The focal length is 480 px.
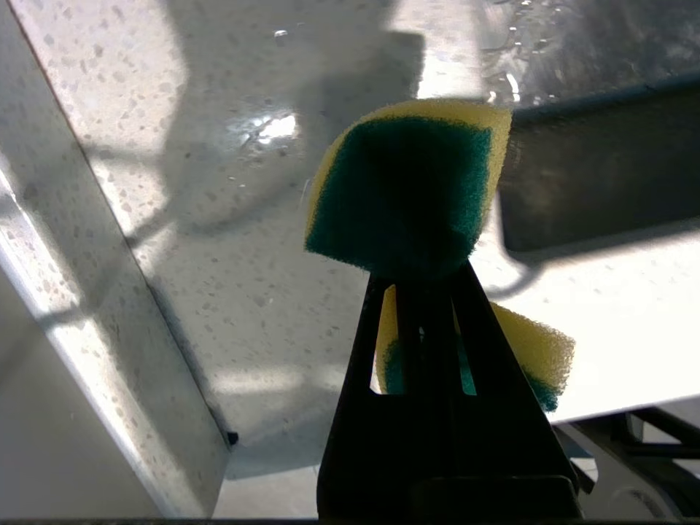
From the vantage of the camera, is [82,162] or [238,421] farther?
[238,421]

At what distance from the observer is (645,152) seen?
19.0 cm

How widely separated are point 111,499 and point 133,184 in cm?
12.7

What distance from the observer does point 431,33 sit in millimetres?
174

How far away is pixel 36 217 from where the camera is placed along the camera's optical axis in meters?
0.161

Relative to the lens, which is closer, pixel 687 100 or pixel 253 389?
pixel 687 100

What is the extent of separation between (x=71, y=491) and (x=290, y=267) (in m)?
0.117

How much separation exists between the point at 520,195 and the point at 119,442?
0.644 feet

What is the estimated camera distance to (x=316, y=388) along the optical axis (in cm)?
24.0

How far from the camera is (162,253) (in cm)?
21.1

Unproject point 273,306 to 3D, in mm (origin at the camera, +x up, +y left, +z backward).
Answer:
(-21, 36, -222)

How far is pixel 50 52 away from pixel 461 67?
0.495 ft

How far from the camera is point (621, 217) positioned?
19.8 cm

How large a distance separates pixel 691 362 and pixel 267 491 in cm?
23.9

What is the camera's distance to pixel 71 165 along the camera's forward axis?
0.184 m

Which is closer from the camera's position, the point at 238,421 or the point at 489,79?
the point at 489,79

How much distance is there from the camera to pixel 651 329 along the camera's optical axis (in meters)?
0.221

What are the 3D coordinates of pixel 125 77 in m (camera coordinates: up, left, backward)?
(0.069, 0.084, -0.180)

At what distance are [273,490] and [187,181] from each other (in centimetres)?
17.8

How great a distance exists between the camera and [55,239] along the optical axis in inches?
6.59

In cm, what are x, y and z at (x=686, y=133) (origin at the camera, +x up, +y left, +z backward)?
(5.4, -14.0, -18.8)
